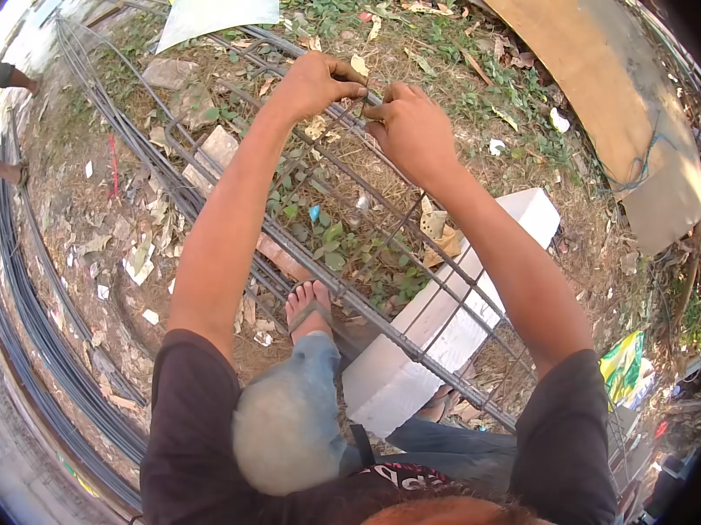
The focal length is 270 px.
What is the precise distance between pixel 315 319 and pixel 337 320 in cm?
9.3

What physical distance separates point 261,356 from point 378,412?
34.5 centimetres

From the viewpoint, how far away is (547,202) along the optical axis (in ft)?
1.462

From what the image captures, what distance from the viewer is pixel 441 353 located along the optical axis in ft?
1.455

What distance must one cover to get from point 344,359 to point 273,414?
467mm

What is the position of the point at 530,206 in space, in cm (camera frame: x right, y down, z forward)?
(35.9, -10.8, 44.1)

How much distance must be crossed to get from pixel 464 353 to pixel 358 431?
241mm

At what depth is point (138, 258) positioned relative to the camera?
584mm

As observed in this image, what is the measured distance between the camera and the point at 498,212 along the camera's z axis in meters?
0.248

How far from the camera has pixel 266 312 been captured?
2.054 ft

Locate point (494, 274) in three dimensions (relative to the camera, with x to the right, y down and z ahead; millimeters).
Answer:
(152, 12, 256)

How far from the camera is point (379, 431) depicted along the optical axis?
0.446 metres

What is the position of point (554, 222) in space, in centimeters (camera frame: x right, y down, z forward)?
(44.0, -8.4, 45.4)

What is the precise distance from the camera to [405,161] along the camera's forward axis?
0.872ft

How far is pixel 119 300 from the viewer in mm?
589

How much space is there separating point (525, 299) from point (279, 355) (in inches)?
22.66

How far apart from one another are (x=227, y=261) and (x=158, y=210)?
1.818 feet

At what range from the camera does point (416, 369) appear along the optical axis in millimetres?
442
